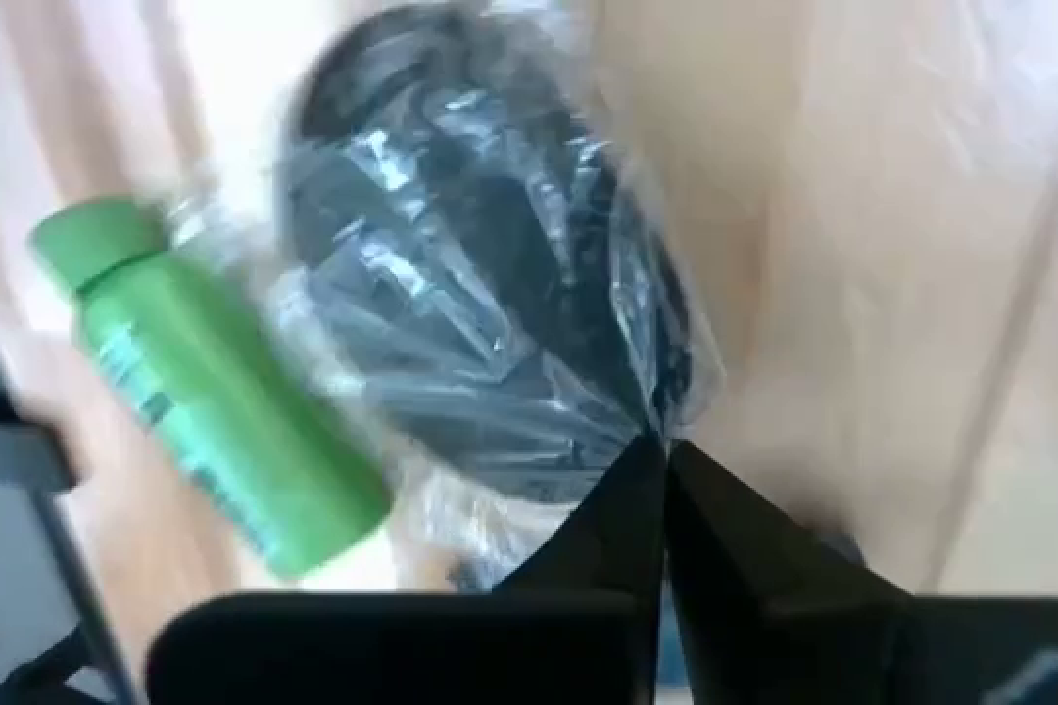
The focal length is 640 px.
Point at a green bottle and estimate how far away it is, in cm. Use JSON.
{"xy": [259, 443], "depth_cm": 14.3}
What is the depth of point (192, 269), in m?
0.142
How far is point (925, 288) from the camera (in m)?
0.106
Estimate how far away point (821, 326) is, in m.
0.114
